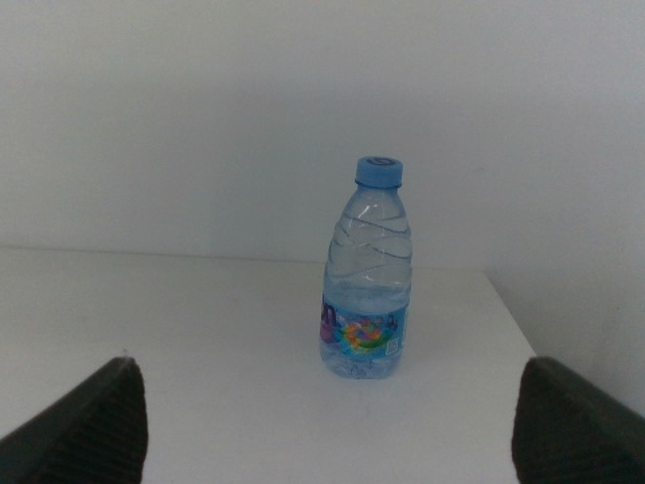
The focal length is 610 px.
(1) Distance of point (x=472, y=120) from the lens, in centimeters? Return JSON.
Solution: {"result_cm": 61.3}
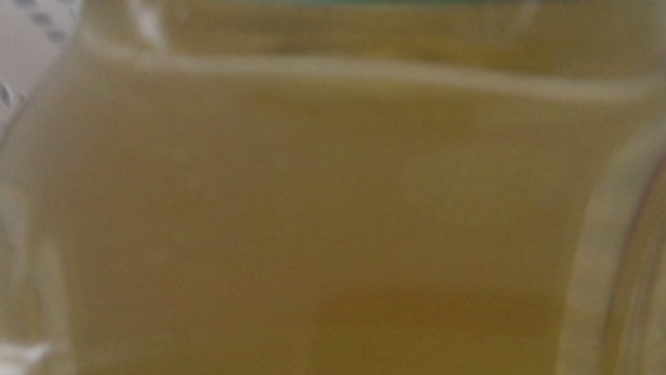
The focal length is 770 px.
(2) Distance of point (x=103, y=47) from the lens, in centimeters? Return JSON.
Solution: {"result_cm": 29.8}
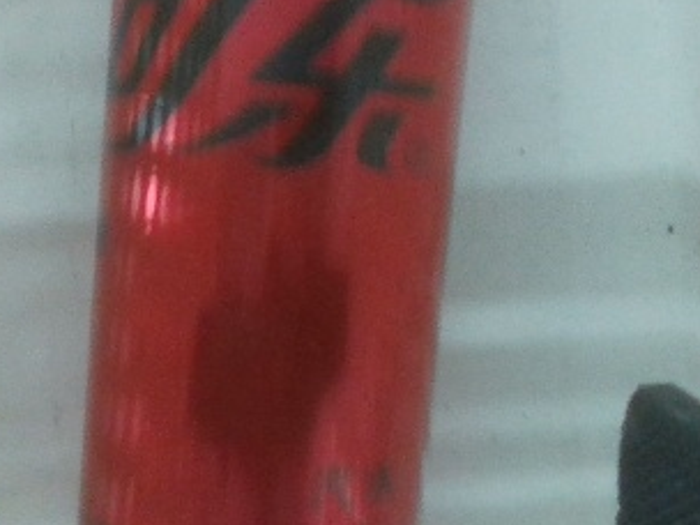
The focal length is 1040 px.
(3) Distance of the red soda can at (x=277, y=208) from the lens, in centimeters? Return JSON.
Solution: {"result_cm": 13.0}
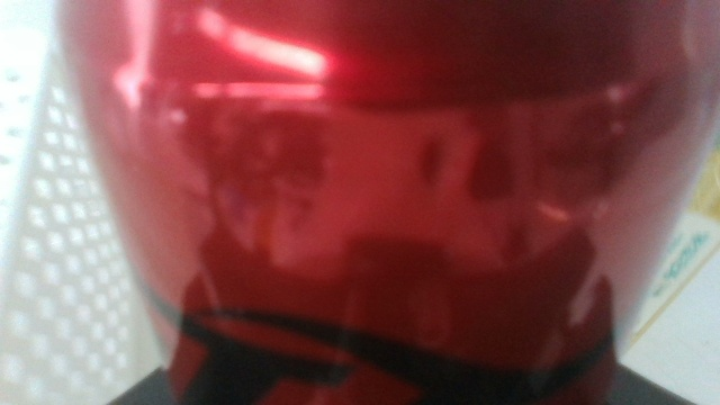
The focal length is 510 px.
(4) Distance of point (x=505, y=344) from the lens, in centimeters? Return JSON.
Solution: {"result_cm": 10.9}
